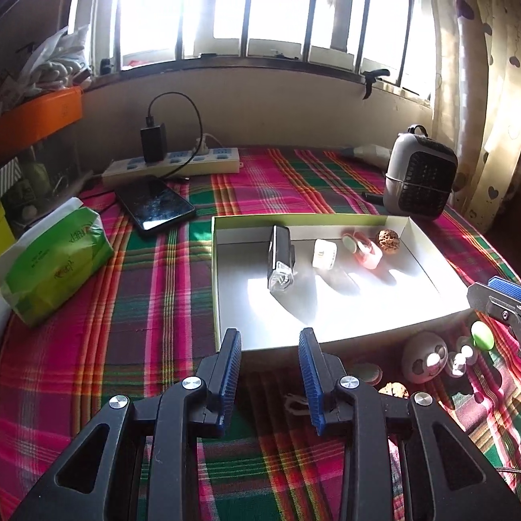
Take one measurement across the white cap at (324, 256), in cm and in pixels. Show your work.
Real size ≈ 3.0 cm
Opposite edges: (323, 270), (326, 240)
Size in the image = √((326 - 323)² + (270 - 240)²) = 30 px
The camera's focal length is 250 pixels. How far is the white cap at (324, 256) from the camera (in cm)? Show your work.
Distance from the camera = focal length × real size / size in the image = 250 × 3.0 / 30 = 25.0 cm
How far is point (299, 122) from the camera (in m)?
0.502
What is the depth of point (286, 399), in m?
0.148
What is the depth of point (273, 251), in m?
0.219
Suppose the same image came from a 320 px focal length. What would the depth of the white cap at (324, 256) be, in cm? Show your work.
Distance from the camera = focal length × real size / size in the image = 320 × 3.0 / 30 = 32.0 cm
